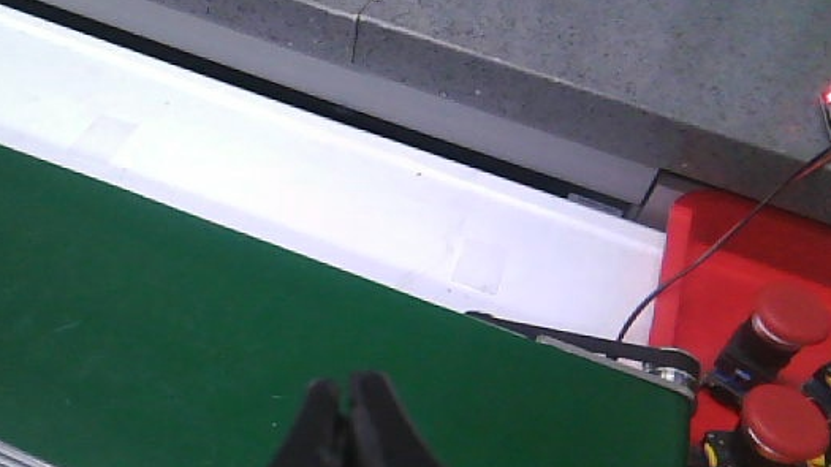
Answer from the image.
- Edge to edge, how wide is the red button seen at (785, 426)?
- Something like 3.7 centimetres.
